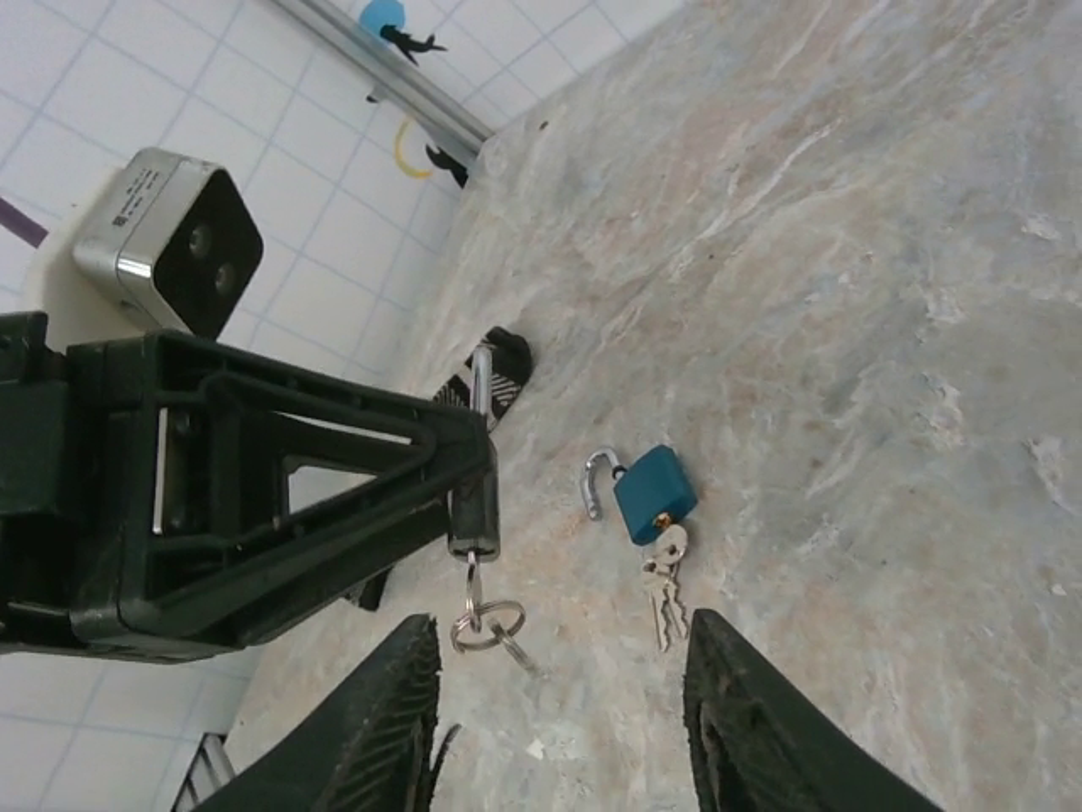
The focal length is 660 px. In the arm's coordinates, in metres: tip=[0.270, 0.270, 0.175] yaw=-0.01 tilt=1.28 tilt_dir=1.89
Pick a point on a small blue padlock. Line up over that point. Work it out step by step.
Small blue padlock: at (655, 491)
Going straight down, the gripper lands at: (1012, 787)
Error right in the picture: about -0.096 m
Error up in the picture: about 0.132 m
Picture right, in the arm's axes = (cos(yaw), sin(yaw)) = (cos(-0.01), sin(-0.01)) = (1.000, -0.010)
Picture up, in the arm's axes = (-sin(yaw), cos(yaw)) = (0.010, 1.000)
Move = error right * picture right + error up * picture up = -0.096 * (1.000, -0.010) + 0.132 * (0.010, 1.000) = (-0.095, 0.133) m
Target = tip + move = (0.270, 0.270) + (-0.095, 0.133) = (0.175, 0.403) m
Distance to move = sqrt((-0.095)^2 + 0.133^2) = 0.163 m
Lined up to begin with (within 0.02 m)? 0.163 >= 0.02, so no
